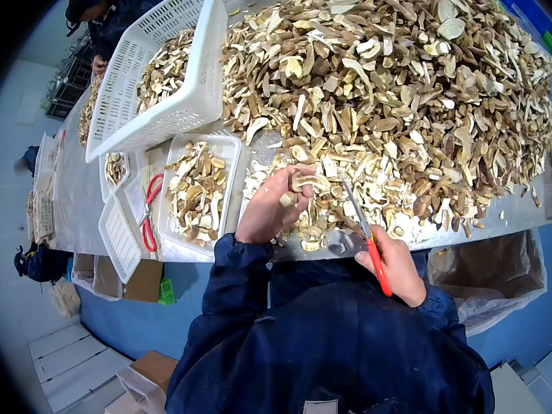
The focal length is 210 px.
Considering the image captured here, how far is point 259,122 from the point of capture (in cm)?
42.0

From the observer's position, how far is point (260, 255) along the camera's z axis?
307mm

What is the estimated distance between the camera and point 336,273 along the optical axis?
413 millimetres

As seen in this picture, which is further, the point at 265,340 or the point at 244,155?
the point at 244,155

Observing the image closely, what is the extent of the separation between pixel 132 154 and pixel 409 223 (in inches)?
30.97

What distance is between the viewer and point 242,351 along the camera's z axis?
0.666 ft

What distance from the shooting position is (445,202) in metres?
0.313

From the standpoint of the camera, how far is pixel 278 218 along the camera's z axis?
1.039ft

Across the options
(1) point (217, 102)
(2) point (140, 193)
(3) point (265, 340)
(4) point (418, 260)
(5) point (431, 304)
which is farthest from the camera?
(2) point (140, 193)

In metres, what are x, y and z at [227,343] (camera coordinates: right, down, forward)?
(-0.064, 0.166, 0.218)

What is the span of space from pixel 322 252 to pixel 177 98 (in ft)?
1.263

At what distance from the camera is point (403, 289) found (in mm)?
251

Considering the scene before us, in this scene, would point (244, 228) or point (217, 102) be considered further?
point (217, 102)

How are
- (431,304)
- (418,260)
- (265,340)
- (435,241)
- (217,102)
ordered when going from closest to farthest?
1. (265,340)
2. (431,304)
3. (435,241)
4. (418,260)
5. (217,102)

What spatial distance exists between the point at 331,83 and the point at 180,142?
373mm

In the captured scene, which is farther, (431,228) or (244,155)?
(244,155)

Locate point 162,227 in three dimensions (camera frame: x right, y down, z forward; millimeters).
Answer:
(-303, 49, 503)

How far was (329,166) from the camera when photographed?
0.378 metres

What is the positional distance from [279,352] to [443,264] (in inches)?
42.38

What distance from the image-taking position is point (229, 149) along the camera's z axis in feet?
1.505

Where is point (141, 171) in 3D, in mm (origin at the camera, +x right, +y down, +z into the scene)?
(-418, -113, 555)

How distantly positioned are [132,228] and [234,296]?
18.46 inches

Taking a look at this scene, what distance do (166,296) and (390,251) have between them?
1698mm
